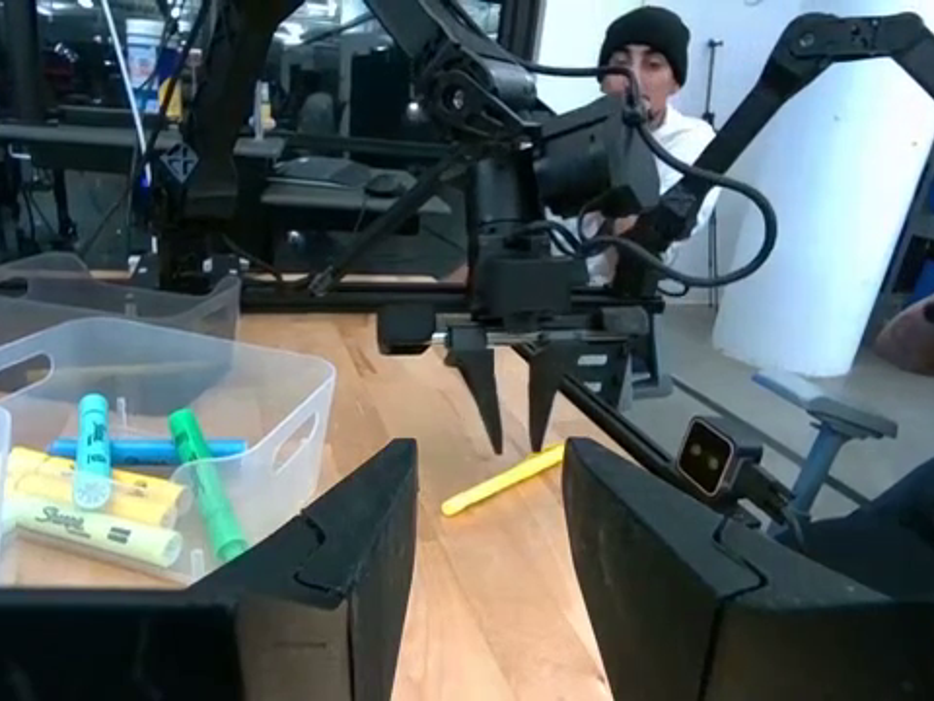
Does the marker @ 502,478 appear on the left or right relative to the tool tip?
Right

Please tell me how far I should go up or down in the tool frame to center on the marker @ 502,478. (in mm)
Down by 177 mm

The marker @ 502,478: how far in front of the fingers, along the direction the hand points, in mm?
Approximately 293 mm

